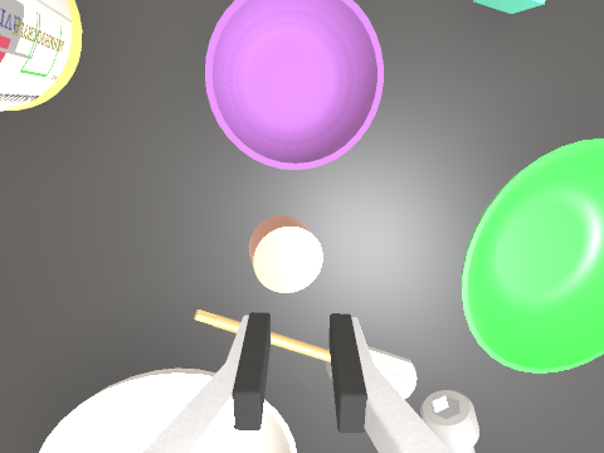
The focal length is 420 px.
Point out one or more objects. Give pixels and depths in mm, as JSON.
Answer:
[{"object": "cylinder", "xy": [285, 254], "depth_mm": 198}, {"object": "bowl", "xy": [293, 79], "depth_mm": 193}, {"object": "screwdriver", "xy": [384, 361], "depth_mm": 231}]

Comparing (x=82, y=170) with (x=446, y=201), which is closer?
(x=82, y=170)

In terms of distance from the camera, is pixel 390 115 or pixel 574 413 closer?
pixel 390 115

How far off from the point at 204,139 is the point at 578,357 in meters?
0.244

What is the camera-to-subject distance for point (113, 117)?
0.184 meters

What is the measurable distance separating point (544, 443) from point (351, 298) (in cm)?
19.6

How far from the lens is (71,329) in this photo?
0.675ft

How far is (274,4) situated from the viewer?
17.5cm

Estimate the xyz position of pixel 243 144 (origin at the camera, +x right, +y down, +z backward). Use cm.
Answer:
(-2.5, -3.6, -17.9)

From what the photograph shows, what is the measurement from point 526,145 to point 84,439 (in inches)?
11.11

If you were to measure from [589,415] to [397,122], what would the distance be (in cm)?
26.3

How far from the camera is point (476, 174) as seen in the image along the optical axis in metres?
0.233

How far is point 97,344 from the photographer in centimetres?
21.1

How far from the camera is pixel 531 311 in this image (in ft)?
0.855

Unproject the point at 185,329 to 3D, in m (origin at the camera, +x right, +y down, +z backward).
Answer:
(-0.062, 0.055, -0.219)

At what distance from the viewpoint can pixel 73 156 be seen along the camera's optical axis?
0.185 meters

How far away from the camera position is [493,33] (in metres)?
0.213
